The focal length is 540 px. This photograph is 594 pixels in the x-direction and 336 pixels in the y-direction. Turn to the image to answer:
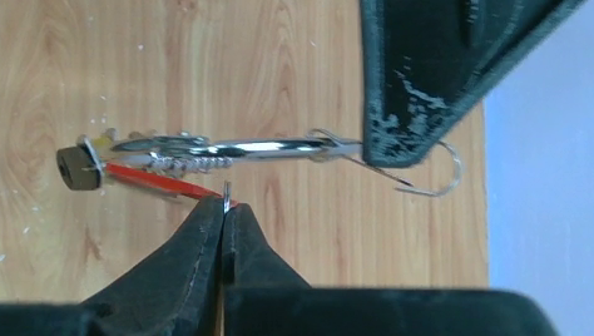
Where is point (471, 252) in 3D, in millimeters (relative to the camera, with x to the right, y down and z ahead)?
(203, 99, 658)

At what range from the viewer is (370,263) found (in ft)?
1.764

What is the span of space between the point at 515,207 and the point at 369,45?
0.605 metres

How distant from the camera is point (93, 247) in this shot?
1.144 feet

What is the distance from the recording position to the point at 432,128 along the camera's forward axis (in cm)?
12.8

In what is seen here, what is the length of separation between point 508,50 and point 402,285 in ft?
1.571

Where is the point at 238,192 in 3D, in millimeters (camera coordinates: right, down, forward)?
(-48, 19, 432)

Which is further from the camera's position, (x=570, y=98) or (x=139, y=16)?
(x=570, y=98)

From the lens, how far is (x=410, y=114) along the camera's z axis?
128 millimetres

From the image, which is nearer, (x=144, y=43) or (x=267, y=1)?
(x=144, y=43)

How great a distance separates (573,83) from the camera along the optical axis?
62.9cm

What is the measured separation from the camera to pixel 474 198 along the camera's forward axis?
0.668 m

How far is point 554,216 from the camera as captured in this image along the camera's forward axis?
640mm

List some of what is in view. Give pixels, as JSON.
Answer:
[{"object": "keyring", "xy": [247, 147]}, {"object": "keys", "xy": [97, 167]}]

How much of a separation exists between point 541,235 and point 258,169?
14.97 inches

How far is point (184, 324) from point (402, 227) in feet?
1.712

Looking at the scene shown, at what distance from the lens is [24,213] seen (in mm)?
319

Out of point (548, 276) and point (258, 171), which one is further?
point (548, 276)
